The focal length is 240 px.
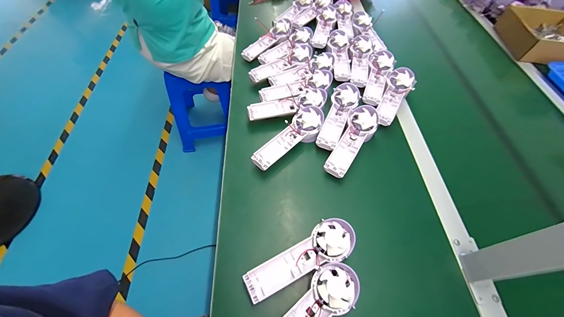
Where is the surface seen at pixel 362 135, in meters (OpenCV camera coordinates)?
(0.171, -0.049, 0.515)

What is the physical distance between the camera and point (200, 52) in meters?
0.912

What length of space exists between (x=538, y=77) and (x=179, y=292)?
138.0 cm

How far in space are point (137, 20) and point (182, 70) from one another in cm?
20.8

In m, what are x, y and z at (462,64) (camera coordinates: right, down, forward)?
(0.670, -0.350, 0.905)

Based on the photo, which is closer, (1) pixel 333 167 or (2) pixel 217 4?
(1) pixel 333 167

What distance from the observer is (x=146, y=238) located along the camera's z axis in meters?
1.087

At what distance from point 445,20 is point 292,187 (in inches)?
39.85

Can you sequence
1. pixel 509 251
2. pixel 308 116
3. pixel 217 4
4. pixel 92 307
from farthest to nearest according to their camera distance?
pixel 217 4 → pixel 308 116 → pixel 509 251 → pixel 92 307

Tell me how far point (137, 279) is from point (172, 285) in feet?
0.505

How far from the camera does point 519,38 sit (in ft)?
2.375

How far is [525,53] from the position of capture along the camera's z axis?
70.1cm

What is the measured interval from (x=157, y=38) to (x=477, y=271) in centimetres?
107.5

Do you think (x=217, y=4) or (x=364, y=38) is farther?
(x=217, y=4)

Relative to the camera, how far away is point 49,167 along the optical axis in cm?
126.6

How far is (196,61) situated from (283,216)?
75.3 centimetres

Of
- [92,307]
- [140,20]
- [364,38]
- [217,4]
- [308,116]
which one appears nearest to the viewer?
[92,307]

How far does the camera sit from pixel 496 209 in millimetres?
513

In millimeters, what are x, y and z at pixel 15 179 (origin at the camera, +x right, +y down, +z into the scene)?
(-1354, 106, 1238)

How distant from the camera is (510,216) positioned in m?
0.496

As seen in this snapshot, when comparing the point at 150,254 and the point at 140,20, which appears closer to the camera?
the point at 140,20

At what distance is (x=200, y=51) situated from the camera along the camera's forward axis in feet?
2.979

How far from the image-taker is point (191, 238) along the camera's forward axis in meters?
1.081
